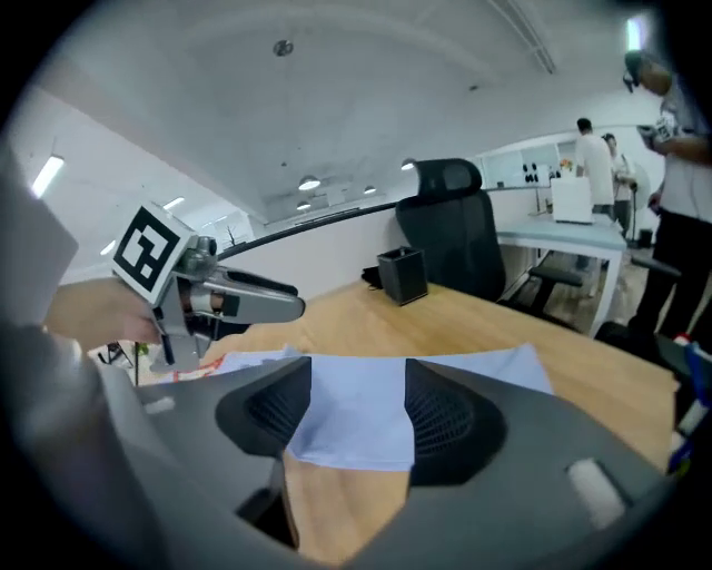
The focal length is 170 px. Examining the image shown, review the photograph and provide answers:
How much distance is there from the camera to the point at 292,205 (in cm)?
600.2

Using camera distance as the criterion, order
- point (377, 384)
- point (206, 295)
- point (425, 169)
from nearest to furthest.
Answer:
1. point (206, 295)
2. point (377, 384)
3. point (425, 169)

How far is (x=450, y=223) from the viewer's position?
0.587 meters

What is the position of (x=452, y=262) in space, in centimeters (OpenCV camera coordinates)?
(36.9, -6.3, 59.4)

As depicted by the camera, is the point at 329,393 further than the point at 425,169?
No

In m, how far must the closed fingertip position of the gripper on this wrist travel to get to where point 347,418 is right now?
0.131

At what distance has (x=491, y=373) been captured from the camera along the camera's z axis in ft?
0.527

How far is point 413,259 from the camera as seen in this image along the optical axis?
35.8cm

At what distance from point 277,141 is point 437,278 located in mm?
4435

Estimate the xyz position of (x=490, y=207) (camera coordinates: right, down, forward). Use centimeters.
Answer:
(60.6, -32.1, 61.0)

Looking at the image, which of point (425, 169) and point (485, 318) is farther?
point (425, 169)

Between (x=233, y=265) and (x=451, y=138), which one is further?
(x=451, y=138)

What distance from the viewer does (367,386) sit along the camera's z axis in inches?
8.15

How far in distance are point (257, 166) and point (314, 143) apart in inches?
63.15

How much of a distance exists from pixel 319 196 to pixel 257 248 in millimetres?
6805

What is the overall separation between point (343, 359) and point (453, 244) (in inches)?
22.76

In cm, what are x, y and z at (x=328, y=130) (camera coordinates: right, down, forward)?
(-65.2, -349.1, 318.9)

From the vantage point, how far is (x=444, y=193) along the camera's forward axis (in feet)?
1.859

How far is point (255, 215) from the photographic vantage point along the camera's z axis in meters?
4.456

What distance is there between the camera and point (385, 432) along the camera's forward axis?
0.466 feet

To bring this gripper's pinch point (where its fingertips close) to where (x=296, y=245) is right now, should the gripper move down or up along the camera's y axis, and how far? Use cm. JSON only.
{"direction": "up", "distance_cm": 16.3}

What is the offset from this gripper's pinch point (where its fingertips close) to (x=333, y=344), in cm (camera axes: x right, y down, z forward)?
(-3.9, 7.9, 21.3)

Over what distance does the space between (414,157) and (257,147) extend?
4653 mm

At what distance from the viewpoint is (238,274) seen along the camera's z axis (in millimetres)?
179

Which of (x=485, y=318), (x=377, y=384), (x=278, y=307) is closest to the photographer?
(x=278, y=307)

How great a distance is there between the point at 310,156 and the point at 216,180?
3.205m

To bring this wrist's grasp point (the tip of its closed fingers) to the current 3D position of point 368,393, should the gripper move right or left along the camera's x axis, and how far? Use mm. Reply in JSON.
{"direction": "right", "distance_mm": 23}
